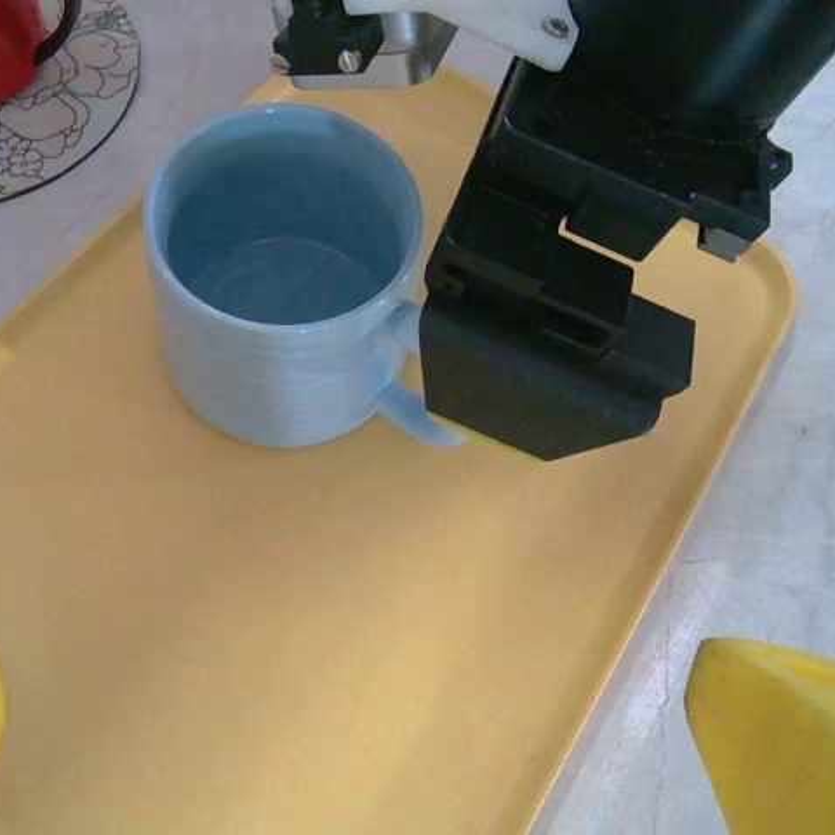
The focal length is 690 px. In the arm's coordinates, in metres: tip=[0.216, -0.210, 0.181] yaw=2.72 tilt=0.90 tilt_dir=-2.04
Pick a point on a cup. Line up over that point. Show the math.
Cup: pixel (286, 279)
Going straight down, the gripper lands at: (318, 716)
Gap right in the image ~ -0.016 m
Gap up in the image ~ 0.174 m
Image right, in the arm's axes = (cos(yaw), sin(yaw)) = (cos(2.72), sin(2.72)) = (-0.912, 0.409)
Image up, in the arm's axes = (-sin(yaw), cos(yaw)) = (-0.409, -0.912)
Move = gap right * image right + gap up * image up = -0.016 * (-0.912, 0.409) + 0.174 * (-0.409, -0.912) = (-0.057, -0.165) m
Goal = tip + move = (0.216, -0.210) + (-0.057, -0.165) = (0.159, -0.375) m
Length of the move = sqrt((-0.057)**2 + (-0.165)**2) = 0.175 m
Lined up before the move (within 0.02 m)? 0.175 >= 0.02, so no
